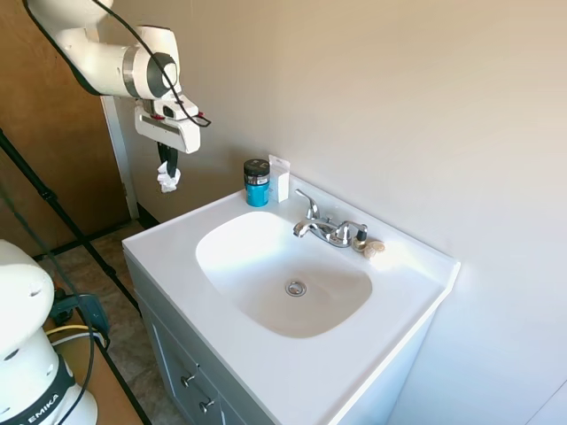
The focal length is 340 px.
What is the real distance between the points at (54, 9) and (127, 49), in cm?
20.4
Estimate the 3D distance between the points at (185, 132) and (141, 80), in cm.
14.7
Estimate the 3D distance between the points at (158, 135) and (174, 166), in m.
0.086
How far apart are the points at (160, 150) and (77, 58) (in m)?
0.283
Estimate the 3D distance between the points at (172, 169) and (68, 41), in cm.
36.3
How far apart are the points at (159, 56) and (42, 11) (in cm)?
21.0
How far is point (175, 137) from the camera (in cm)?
79.0
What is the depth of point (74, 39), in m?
0.574
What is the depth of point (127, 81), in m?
0.640
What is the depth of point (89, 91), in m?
0.670
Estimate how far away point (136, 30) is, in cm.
69.4
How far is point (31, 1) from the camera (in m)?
0.458
